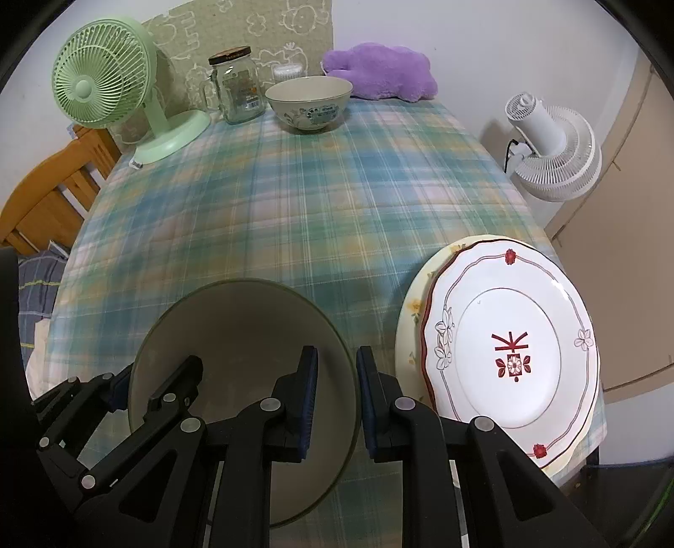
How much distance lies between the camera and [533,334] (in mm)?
167

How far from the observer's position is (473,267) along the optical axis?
0.558 feet

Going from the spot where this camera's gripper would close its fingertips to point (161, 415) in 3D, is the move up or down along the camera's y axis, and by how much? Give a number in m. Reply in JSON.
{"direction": "down", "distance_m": 0.019}

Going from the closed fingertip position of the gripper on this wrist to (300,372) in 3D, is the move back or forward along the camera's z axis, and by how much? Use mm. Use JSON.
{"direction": "back", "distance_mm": 36}

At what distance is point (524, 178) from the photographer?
0.475 metres

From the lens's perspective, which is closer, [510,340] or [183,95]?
[510,340]

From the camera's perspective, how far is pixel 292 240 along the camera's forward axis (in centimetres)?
24.3

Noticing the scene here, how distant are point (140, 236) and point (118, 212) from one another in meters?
0.104

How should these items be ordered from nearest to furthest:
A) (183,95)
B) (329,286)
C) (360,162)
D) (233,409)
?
1. (233,409)
2. (329,286)
3. (360,162)
4. (183,95)

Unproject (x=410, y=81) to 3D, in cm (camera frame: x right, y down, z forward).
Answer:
(14.3, -39.1, 36.0)

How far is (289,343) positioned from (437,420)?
3.48 inches

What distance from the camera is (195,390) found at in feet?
0.414

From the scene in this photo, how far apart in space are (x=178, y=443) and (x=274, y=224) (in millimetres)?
226

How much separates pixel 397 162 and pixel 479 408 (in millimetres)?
289

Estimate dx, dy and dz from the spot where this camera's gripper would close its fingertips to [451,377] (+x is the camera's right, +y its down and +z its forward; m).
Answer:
(0.070, 0.018, 0.012)

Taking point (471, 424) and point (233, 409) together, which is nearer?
point (471, 424)

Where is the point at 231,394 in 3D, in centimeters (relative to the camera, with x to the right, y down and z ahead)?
(-6.6, 6.7, 14.6)

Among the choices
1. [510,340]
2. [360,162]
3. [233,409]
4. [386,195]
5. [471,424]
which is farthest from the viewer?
[360,162]

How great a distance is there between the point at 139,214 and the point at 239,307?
0.936ft

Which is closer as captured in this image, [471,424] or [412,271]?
[471,424]

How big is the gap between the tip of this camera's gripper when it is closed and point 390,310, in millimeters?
93

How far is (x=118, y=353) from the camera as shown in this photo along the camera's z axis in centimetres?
19.0

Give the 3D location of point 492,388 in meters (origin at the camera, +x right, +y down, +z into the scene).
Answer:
(0.113, 0.072, 0.152)

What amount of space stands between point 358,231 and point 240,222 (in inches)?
4.88

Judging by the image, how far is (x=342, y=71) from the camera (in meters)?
0.359

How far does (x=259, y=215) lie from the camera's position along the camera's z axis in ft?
0.852

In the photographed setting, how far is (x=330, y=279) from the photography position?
22.3 centimetres
